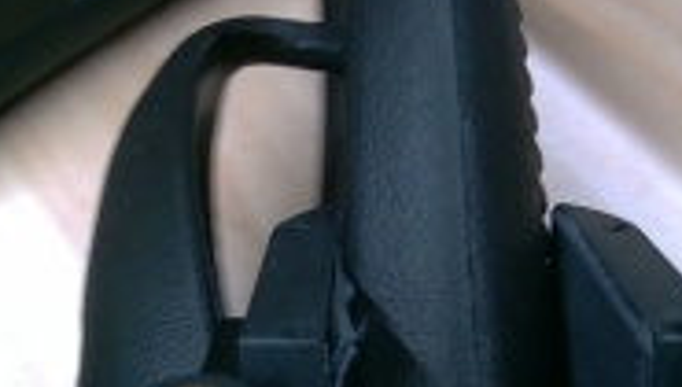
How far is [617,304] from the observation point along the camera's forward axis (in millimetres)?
76

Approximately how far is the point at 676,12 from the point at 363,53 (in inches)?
5.89

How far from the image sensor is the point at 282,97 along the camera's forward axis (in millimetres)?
221

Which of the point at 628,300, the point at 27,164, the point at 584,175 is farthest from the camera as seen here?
the point at 27,164

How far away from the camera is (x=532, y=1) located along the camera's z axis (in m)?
0.221

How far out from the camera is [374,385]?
0.270ft

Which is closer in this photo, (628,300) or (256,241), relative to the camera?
(628,300)

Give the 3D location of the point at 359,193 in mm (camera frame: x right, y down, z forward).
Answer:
(2, 0, 91)

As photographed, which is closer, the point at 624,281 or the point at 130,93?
the point at 624,281

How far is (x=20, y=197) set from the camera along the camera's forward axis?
0.220 meters

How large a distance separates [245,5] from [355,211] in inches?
6.16

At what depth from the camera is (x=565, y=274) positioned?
90 millimetres

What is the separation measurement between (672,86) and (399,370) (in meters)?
0.155

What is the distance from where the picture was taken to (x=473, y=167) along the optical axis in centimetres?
8.9

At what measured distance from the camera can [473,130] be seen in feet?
0.297

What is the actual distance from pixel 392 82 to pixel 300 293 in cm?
2.9

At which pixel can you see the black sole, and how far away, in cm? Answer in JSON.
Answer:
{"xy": [433, 230], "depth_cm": 8.6}

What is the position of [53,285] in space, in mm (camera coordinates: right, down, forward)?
(-74, 24, 209)

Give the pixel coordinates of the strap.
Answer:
(156,197)
